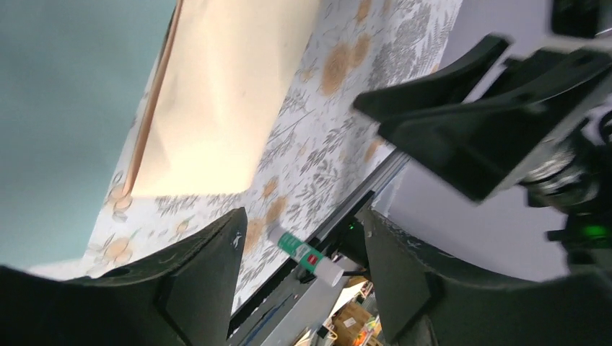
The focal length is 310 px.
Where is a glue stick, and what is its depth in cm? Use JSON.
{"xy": [304, 255], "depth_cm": 30.5}
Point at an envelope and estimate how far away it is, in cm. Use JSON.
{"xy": [237, 42], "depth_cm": 17.1}
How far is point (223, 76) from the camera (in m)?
0.174
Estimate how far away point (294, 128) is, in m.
0.264
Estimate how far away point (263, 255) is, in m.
0.335
